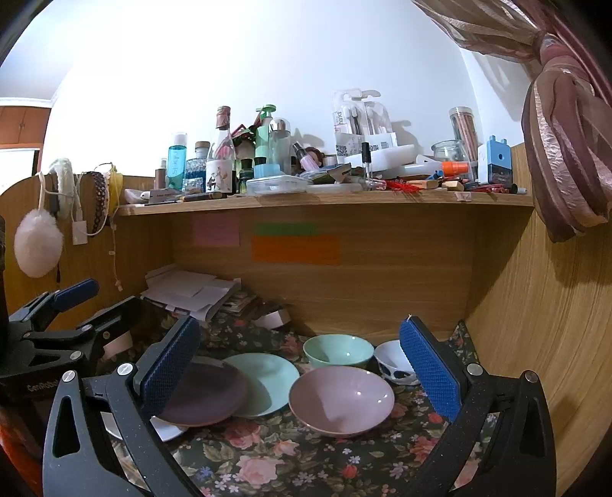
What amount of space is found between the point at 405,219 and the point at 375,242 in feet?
0.272

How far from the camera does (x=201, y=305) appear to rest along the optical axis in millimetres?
441

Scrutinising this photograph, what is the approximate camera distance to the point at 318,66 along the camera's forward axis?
0.443m

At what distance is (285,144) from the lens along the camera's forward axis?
1.300ft

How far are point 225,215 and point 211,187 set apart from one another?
0.712 ft

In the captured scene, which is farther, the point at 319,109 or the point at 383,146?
the point at 319,109

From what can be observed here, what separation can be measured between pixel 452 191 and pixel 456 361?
0.256 meters

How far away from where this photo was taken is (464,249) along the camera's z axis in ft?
1.410

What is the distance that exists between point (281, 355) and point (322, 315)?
137 mm

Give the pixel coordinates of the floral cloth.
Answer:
(267, 458)

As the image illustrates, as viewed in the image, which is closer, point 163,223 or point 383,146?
point 383,146

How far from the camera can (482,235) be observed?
0.384m

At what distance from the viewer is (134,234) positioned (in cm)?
47.7

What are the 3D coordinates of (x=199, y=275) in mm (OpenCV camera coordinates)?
(-259, 56, 571)

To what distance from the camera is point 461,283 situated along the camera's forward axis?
1.456ft

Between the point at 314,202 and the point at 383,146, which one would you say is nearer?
the point at 314,202

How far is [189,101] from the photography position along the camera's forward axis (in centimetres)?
54.3

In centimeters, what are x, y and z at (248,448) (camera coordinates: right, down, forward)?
(-7.4, 27.7, 24.5)
